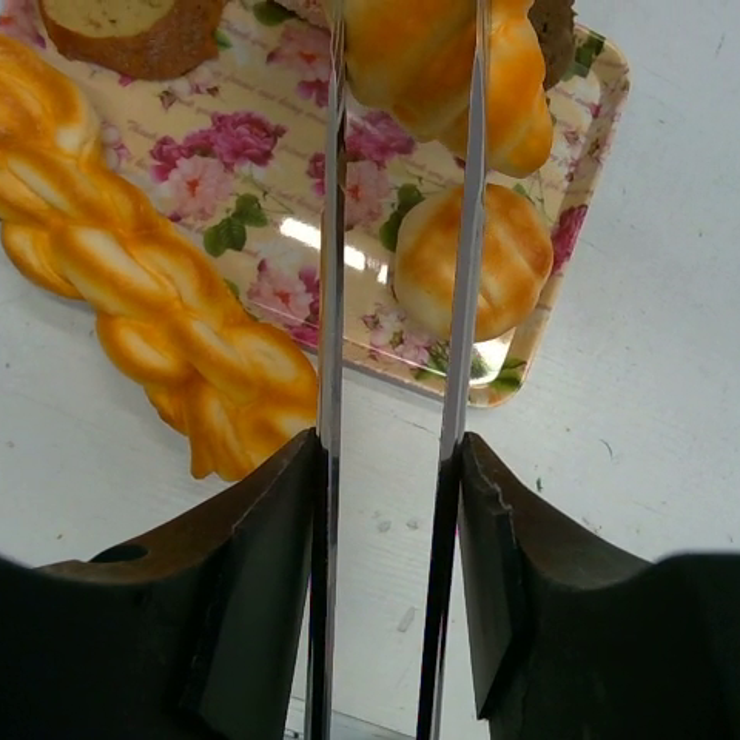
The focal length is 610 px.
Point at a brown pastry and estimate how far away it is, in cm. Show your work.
Pixel: (145, 39)
Opposite edges: (53, 40), (215, 40)
Size in the image = 215 - 53 = 162 px
True size ≈ 7.4 cm
Distance = focal length × true size / size in the image = 610 × 7.4 / 162 = 27.9 cm
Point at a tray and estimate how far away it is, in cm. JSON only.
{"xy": [221, 142], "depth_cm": 30.3}
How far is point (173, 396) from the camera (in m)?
0.27
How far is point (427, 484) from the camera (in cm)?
32.6
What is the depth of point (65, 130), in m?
0.26
